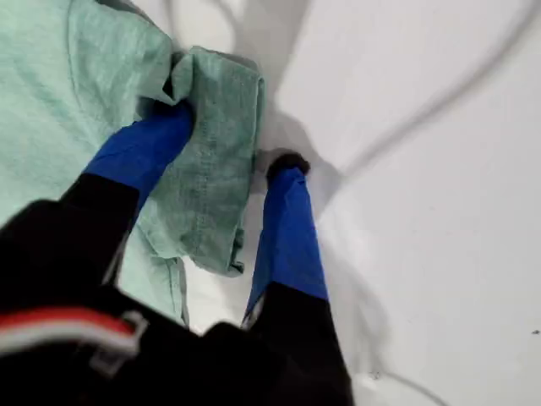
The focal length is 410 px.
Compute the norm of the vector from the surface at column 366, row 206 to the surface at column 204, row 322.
15.0cm
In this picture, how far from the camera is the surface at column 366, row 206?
18.5cm
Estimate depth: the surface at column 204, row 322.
27.9cm
